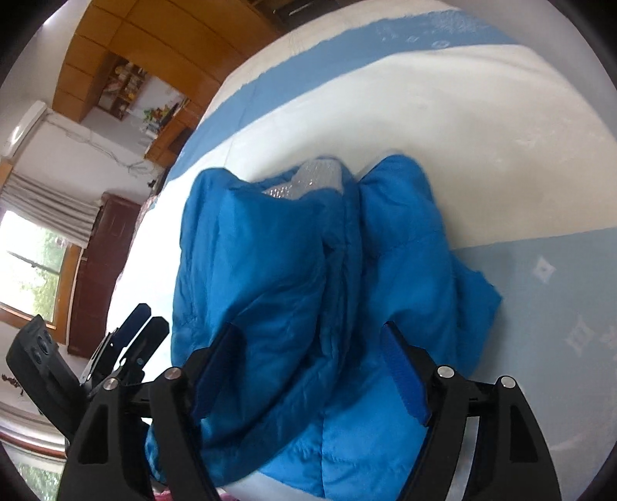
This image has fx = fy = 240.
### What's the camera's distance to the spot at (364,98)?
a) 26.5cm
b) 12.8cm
a

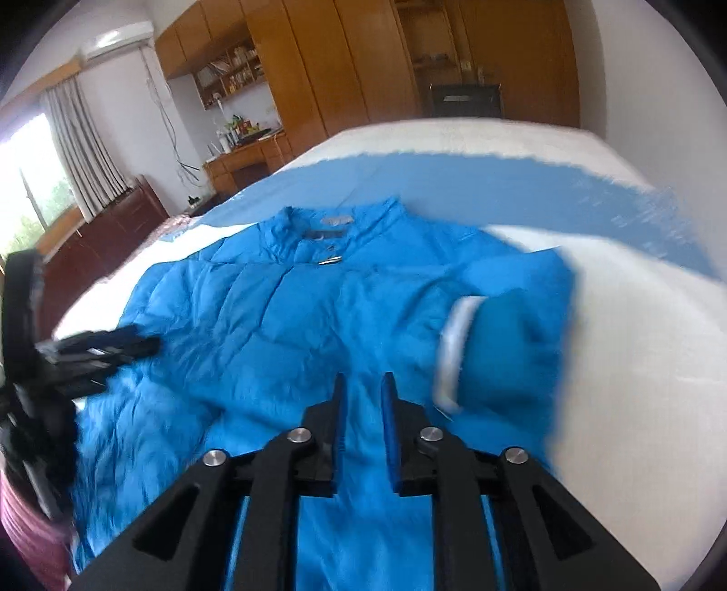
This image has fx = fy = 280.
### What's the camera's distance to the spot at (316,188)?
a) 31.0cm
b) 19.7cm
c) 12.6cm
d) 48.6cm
d

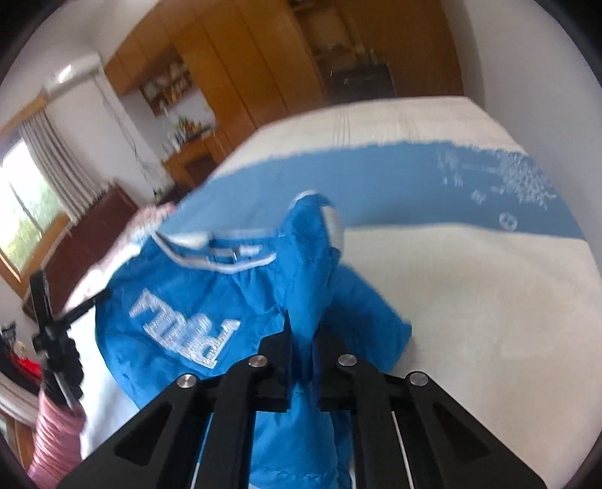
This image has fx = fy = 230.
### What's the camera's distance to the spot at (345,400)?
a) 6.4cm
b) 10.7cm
a

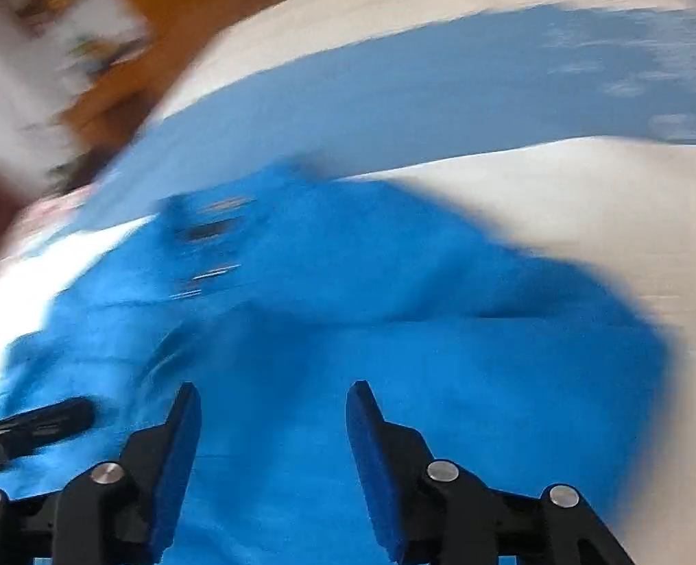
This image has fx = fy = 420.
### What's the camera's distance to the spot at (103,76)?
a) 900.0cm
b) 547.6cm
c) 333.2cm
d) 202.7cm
d

